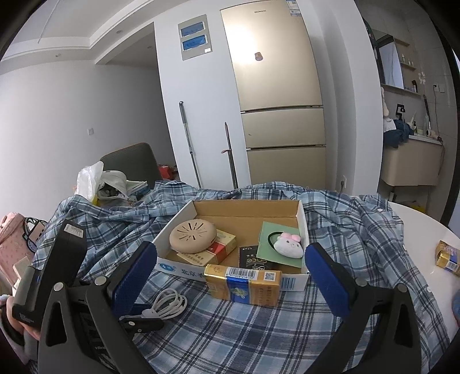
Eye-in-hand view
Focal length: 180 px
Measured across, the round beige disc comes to 7.8 centimeters.
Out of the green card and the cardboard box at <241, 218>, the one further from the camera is the cardboard box.
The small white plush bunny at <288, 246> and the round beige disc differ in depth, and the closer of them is the small white plush bunny.
